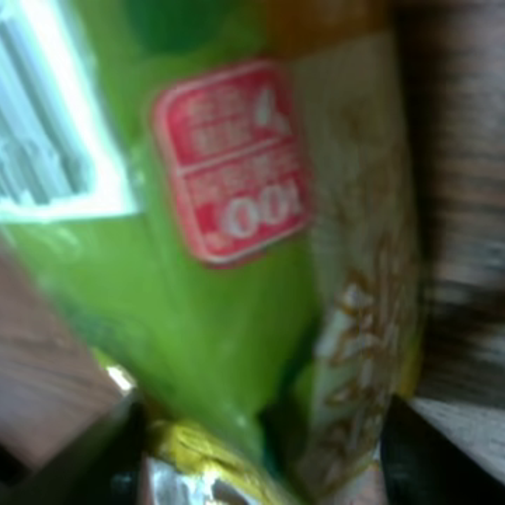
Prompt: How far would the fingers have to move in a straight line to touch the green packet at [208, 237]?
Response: 5.5 centimetres

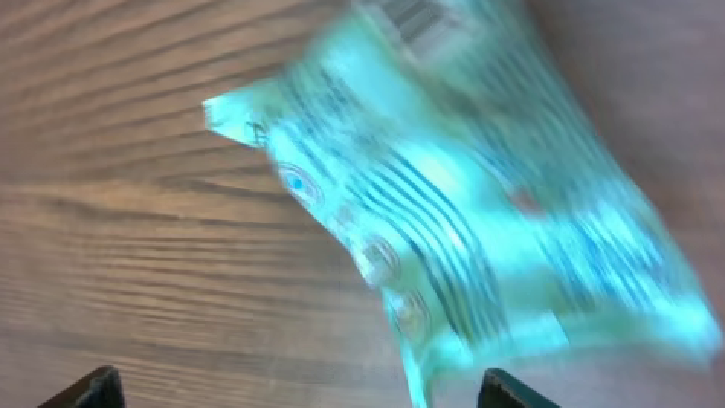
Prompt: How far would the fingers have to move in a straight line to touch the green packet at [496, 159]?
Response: 7.5 centimetres

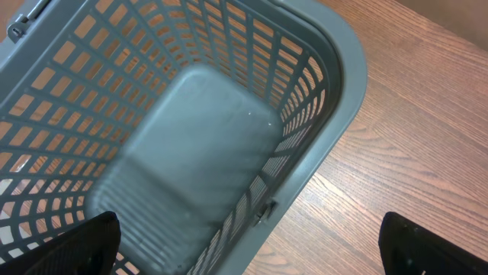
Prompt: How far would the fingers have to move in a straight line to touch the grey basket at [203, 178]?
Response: 36.7 centimetres

